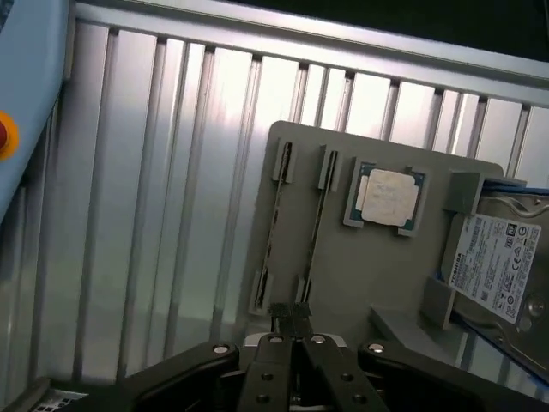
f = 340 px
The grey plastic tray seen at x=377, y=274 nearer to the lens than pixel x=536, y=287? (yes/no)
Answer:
No.
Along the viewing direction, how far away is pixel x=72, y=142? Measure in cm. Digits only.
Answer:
28.4
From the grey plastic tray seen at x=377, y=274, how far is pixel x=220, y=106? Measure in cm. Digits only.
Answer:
19.9
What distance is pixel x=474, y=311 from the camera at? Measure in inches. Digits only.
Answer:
9.4
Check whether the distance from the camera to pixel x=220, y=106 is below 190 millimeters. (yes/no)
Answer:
No.
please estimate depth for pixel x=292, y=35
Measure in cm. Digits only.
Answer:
28.2
